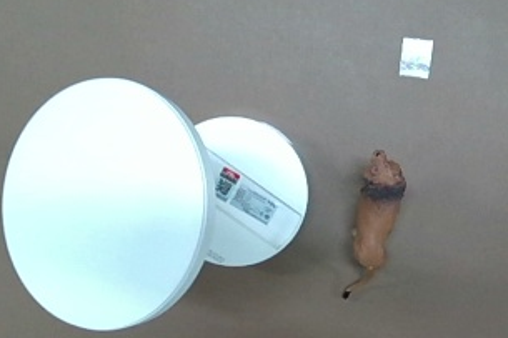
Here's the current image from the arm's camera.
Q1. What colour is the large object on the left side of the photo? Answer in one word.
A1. White

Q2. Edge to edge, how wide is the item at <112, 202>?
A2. about 101 mm

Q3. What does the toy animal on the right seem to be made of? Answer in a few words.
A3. Plastic or rubber

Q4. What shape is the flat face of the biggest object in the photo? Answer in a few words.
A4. Round, like a disc

